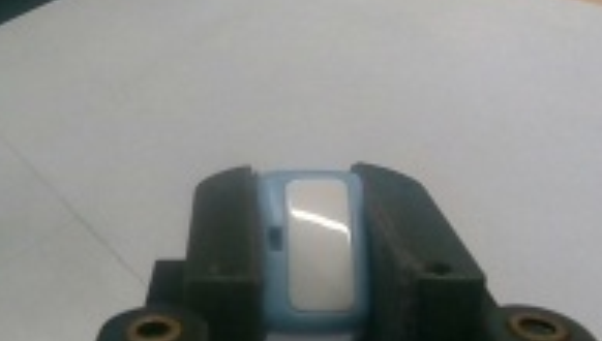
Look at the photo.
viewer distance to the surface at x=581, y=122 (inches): 12.6
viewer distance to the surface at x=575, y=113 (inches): 12.8
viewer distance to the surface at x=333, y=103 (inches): 14.0
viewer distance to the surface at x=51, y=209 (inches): 12.5
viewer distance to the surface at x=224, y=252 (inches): 3.1
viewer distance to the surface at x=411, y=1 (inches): 17.0
